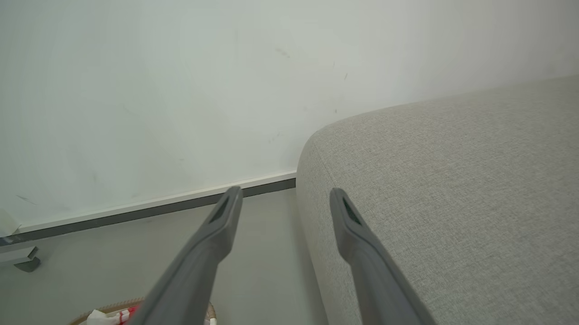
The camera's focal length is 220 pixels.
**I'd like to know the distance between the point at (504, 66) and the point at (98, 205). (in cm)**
Around 136.8 centimeters

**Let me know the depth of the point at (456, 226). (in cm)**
Around 18.6 centimeters

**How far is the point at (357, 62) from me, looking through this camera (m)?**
Around 0.574 meters

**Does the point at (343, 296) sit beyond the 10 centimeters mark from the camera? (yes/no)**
Yes

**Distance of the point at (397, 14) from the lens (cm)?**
Around 51.6 centimeters

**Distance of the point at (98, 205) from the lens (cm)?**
Around 72.2 centimeters

